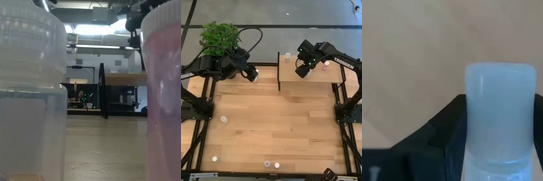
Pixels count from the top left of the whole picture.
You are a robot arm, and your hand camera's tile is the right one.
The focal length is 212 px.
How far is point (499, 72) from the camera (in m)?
0.091
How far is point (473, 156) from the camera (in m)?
0.098
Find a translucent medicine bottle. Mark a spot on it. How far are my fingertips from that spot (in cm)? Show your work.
Where the fingertips would meet: pixel (496, 102), depth ≈ 10.9 cm
Translucent medicine bottle: pixel (500, 112), depth ≈ 9.0 cm
Ahead = object depth - fingertip depth = 9.0 - 10.9 = -1.9 cm
Right of the fingertips ≈ 0.0 cm
Down from the fingertips ≈ 0.1 cm
Total distance = sqrt(ahead^2 + right^2 + down^2) = sqrt((-1.9)^2 + 0.0^2 + 0.1^2) = 1.9 cm
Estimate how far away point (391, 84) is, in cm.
13.3
